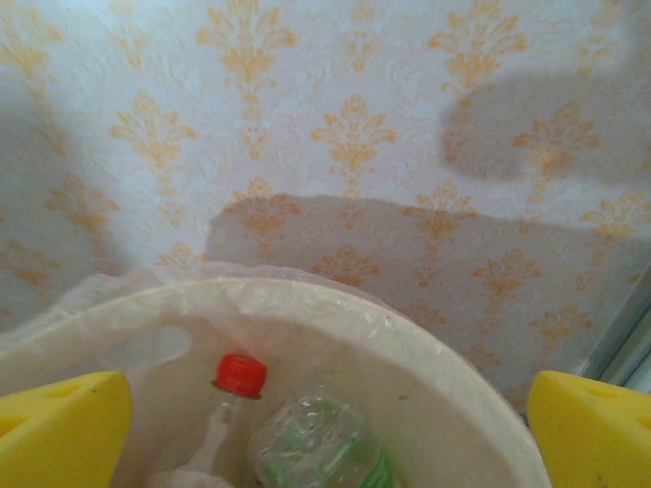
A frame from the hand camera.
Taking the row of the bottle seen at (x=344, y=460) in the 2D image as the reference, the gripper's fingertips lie above it.
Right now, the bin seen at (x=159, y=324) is 16 centimetres from the gripper tips.
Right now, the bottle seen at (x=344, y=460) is 15 centimetres from the gripper tips.
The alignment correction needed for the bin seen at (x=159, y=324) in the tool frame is 10 centimetres to the left and 7 centimetres down.
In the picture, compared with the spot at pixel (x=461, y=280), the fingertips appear lower.
